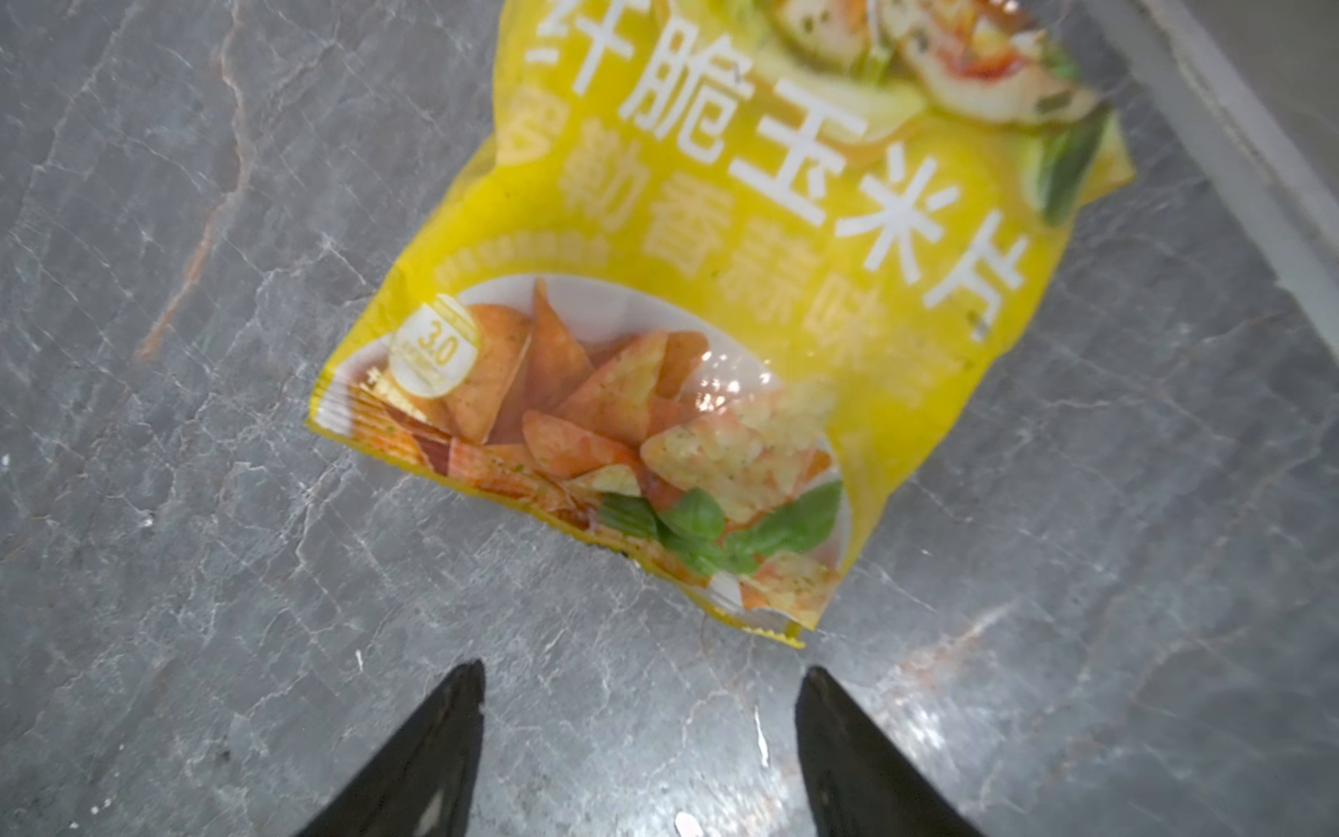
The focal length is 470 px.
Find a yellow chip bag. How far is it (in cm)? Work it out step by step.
Pixel: (708, 294)
Opposite edges: (496, 132), (983, 373)
Span in the image = sqrt((983 - 496)^2 + (373 - 132)^2) = 543 px
True span ≈ 9.1 cm
Depth = focal length * true span / span in the image = 470 * 9.1 / 543 = 7.9 cm
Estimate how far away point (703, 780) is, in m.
0.131
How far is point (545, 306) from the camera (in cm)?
8.3
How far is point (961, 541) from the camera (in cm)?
11.7
